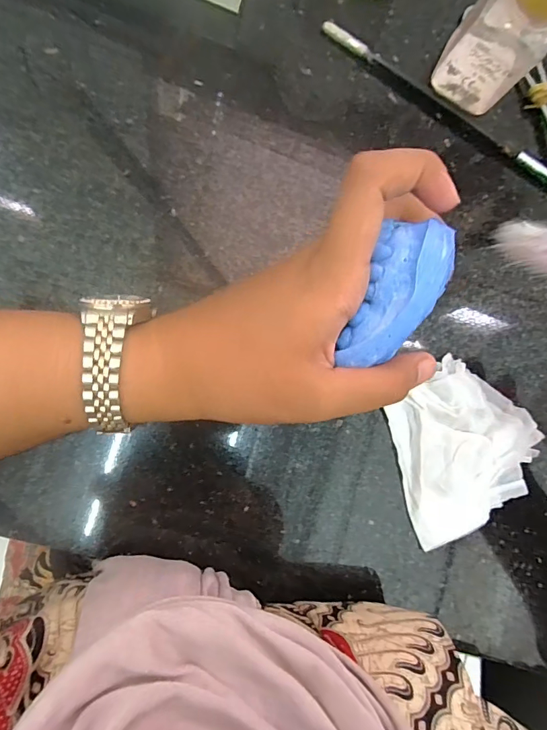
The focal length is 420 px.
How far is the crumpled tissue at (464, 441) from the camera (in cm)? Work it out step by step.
Opposite edges: (412, 529), (543, 433)
Actual size ≈ 9.5 cm
Size in the image = √((543 − 412)² + (529 − 433)²) = 162 px
Depth = focal length × actual size ÷ size in the image = 420 × 9.5 ÷ 162 = 24.6 cm
